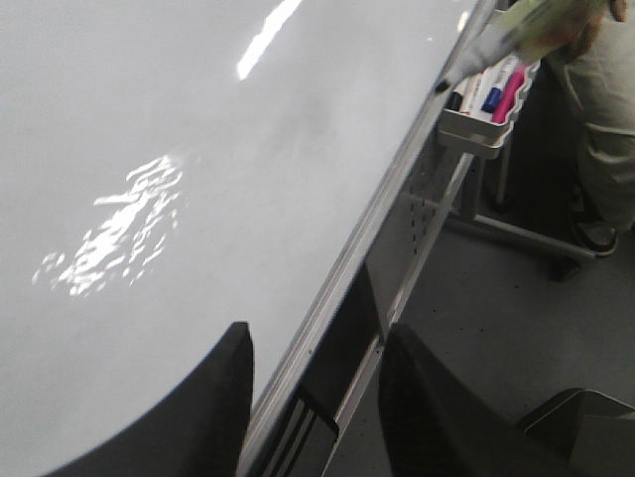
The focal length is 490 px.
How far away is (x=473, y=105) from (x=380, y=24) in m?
0.25

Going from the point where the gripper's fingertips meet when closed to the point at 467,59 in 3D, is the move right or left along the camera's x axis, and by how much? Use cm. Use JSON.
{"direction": "right", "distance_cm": 6.5}

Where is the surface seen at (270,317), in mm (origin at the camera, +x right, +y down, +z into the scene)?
(-32, 65, 323)

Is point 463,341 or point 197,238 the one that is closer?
point 197,238

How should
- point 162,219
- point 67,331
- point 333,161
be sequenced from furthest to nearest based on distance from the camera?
point 333,161 > point 162,219 > point 67,331

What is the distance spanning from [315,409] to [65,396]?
12.17 inches

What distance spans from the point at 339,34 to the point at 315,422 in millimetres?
389

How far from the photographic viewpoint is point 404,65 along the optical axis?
41.0cm

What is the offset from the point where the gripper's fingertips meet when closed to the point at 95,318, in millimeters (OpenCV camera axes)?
(-119, 20, 148)

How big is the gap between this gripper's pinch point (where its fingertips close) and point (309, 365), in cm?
22.5

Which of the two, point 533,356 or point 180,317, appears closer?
point 180,317

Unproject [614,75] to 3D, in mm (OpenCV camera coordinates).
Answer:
(477, -231, 795)

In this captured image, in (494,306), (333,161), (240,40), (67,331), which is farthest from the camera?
(494,306)

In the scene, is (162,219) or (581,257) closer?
(162,219)

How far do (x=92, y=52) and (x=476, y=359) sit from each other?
1.04 m

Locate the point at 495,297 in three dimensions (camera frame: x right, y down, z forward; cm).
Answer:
(42.5, 18.9, 117.8)

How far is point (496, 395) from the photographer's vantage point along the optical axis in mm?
1059

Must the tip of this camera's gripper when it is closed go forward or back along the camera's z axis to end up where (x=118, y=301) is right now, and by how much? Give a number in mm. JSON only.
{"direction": "forward", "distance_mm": 155}

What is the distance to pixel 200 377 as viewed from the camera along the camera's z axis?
0.279 feet

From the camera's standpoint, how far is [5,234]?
9.57 inches

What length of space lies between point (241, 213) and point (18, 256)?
0.12m

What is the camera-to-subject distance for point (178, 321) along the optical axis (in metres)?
0.29

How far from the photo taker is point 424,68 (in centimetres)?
42.2

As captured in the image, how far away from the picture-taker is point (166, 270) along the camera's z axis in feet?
0.94

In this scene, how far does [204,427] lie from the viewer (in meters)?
0.07

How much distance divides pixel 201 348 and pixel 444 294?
0.99 m

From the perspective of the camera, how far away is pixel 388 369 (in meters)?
0.10
